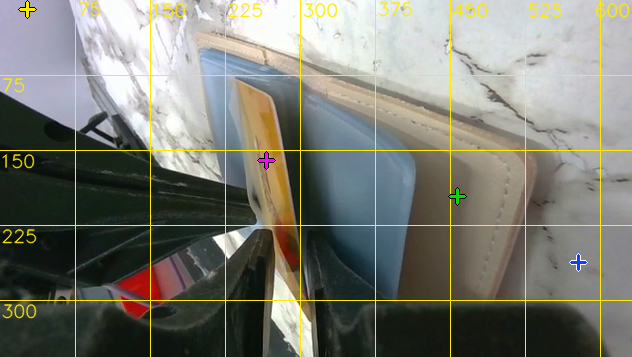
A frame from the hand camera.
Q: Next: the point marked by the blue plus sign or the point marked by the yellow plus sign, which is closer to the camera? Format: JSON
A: {"estimate": "point marked by the blue plus sign"}
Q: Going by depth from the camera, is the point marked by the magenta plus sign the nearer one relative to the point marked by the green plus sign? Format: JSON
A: {"estimate": false}
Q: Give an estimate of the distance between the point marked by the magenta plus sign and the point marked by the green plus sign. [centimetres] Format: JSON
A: {"estimate_cm": 6.7}
